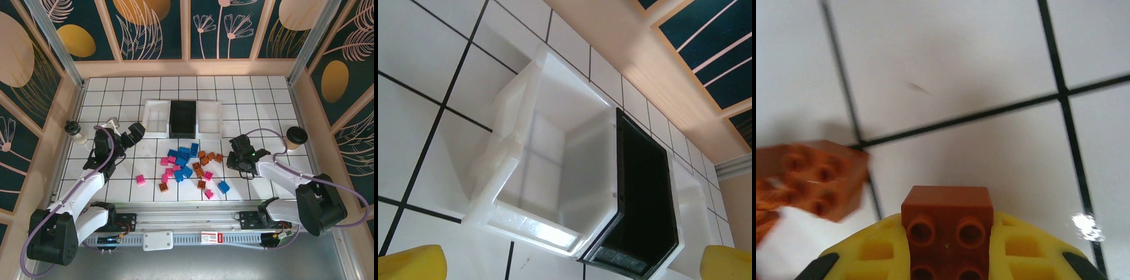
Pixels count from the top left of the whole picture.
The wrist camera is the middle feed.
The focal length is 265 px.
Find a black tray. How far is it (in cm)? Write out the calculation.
Position in the image: (643, 200)
Edge pixels: (623, 275), (657, 143)
Span in the image = sqrt((657 - 623)^2 + (275 - 143)^2) = 136 px
Real span: about 18.3 cm
Depth = focal length * real span / span in the image = 265 * 18.3 / 136 = 35.7 cm
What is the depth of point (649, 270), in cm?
31.8
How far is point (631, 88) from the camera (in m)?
0.584
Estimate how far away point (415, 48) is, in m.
0.248
